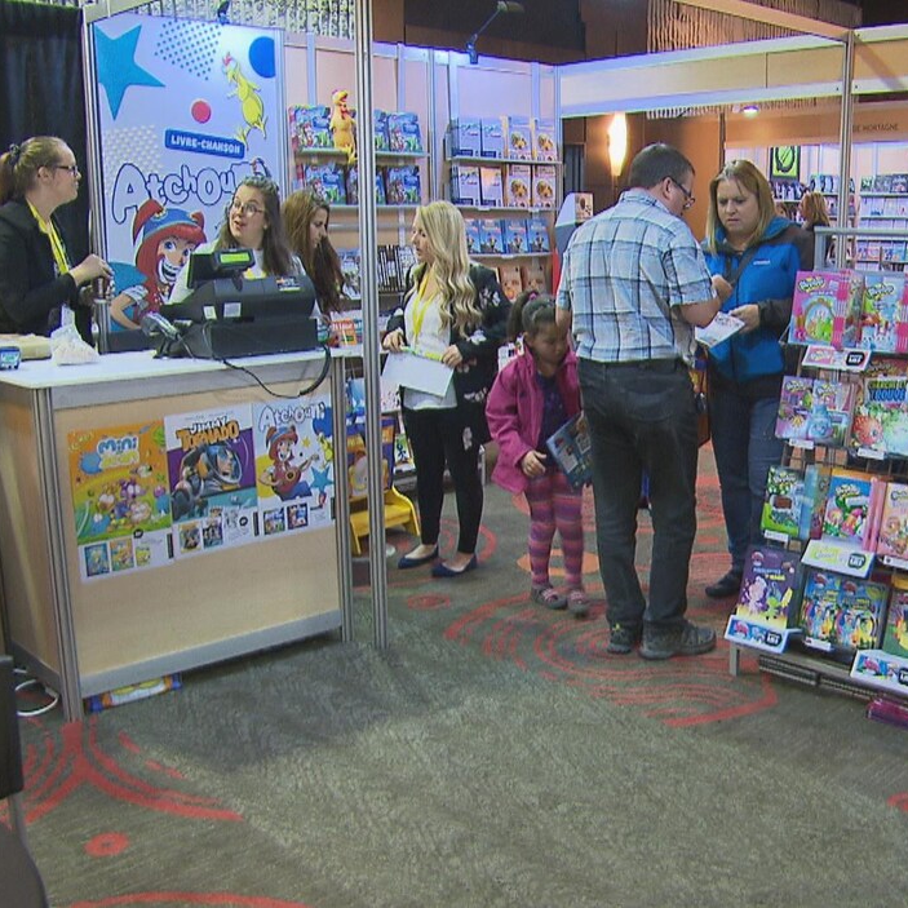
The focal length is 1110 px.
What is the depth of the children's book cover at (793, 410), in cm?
335.4
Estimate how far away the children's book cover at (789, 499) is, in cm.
338.9
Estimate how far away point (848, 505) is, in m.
3.25
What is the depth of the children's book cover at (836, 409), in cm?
328.3
